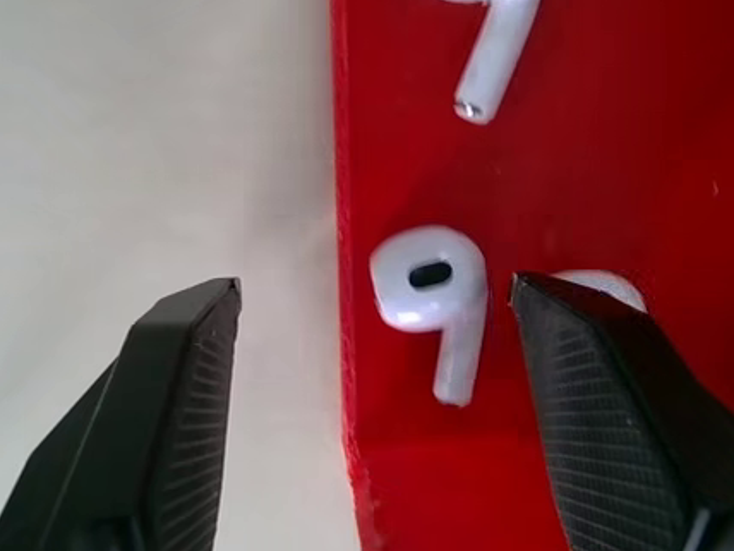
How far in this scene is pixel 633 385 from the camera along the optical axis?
68mm

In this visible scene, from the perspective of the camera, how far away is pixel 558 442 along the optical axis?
8.8cm

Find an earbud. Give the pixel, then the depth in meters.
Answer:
(426, 284), 0.119 meters

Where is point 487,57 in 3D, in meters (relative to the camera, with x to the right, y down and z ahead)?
(0.021, -0.037, 0.114)

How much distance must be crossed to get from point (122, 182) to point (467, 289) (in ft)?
0.22

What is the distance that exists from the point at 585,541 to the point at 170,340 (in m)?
0.05

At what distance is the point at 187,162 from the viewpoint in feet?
0.41

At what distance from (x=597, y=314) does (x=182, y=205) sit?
0.08m

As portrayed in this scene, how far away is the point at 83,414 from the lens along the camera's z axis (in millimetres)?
67

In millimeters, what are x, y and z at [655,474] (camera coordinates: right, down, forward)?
(26, 18, 63)

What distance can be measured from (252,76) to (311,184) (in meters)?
0.02

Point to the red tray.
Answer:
[697, 88]

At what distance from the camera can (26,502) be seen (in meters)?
0.06

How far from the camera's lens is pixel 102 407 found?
6.6 cm

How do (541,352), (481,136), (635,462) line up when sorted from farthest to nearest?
(481,136) → (541,352) → (635,462)

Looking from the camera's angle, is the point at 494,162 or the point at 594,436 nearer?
the point at 594,436

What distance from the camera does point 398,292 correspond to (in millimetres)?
117

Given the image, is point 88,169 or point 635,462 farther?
point 88,169

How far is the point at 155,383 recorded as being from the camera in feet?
0.22
